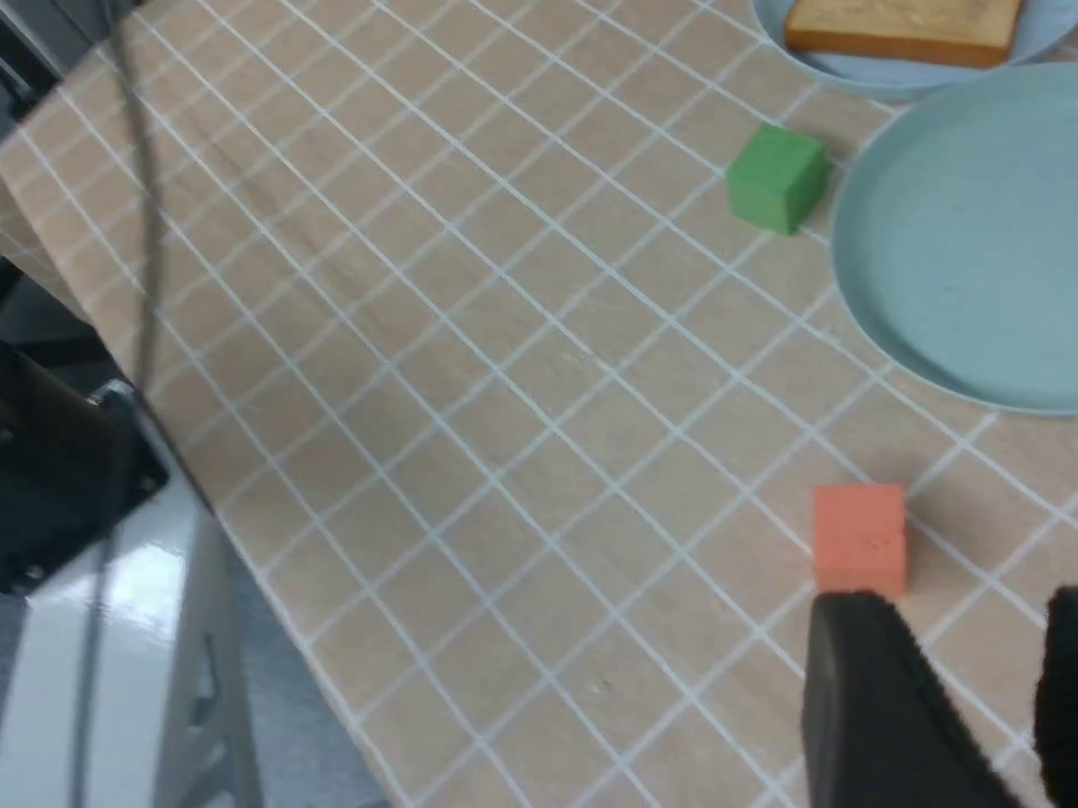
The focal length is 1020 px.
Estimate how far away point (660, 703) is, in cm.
43.0
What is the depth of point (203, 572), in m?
0.544
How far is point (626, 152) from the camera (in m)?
0.577
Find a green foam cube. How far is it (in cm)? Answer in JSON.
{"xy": [776, 177], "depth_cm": 49.4}
